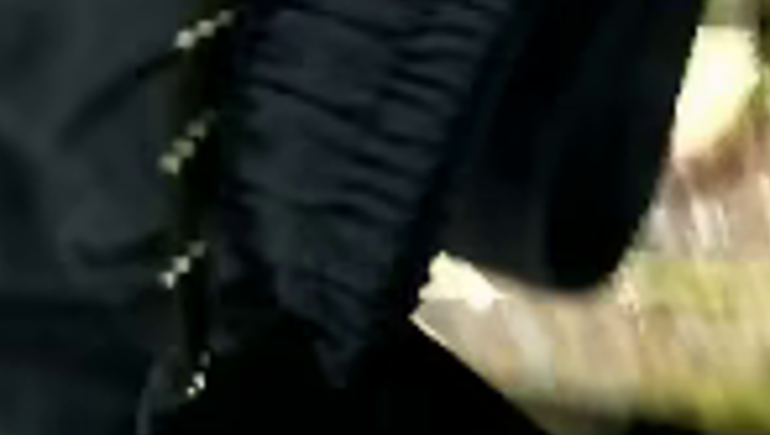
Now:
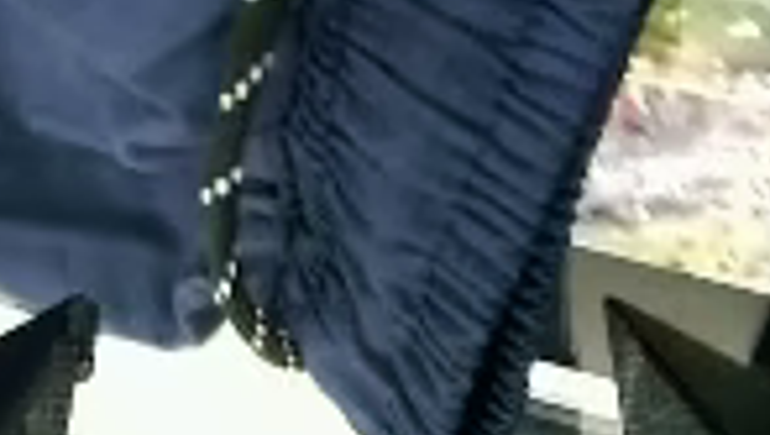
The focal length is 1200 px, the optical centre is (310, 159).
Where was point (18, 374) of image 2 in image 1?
on the gripper
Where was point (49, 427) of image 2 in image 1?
on the gripper
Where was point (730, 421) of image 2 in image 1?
on the gripper
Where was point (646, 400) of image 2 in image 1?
on the gripper
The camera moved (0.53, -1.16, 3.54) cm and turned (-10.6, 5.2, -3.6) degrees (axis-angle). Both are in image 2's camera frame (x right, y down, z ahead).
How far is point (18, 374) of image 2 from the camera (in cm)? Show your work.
Match in image 1: it moves with the camera, so can't triangulate
Depth ≈ 16.2 cm
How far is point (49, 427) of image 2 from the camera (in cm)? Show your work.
Match in image 1: it moves with the camera, so can't triangulate
Depth ≈ 17.6 cm
